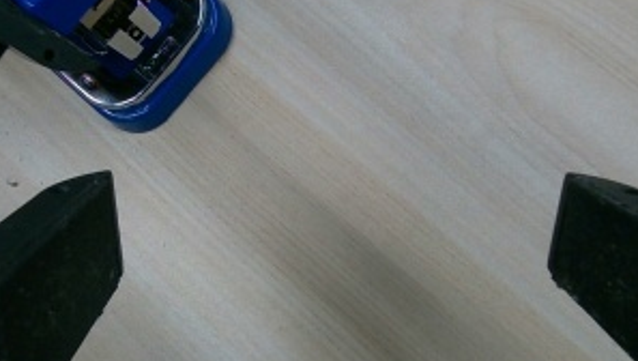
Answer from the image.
### Find the depth of the stapler at column 162, row 87.
5.9 inches

### I'd like the distance from the camera to pixel column 200, row 117.
6.3 inches

### Pixel column 218, row 289 — depth?
6.1 inches

### What distance separates pixel column 636, row 110 from the camera?
6.1 inches

### Measure the stapler at column 162, row 87 to pixel column 218, row 289, straight line.
2.7 inches

### Distance of pixel column 488, row 179 from the lens?
6.1 inches

### Distance of pixel column 192, row 235 from the lens?
6.2 inches

